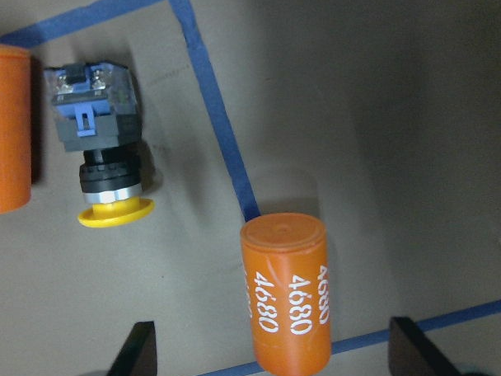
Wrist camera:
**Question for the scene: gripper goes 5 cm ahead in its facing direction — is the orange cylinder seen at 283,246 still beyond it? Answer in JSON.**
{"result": false}

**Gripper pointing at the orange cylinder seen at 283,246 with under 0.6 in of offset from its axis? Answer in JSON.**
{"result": false}

